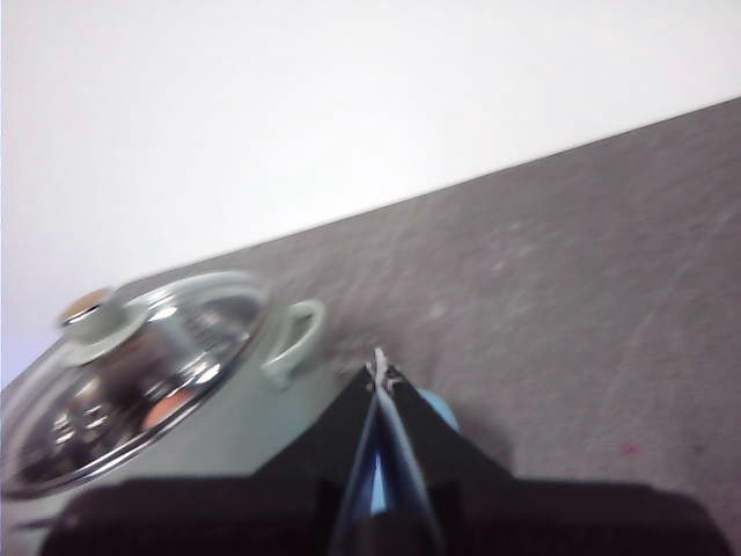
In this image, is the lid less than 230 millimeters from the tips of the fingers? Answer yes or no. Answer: no
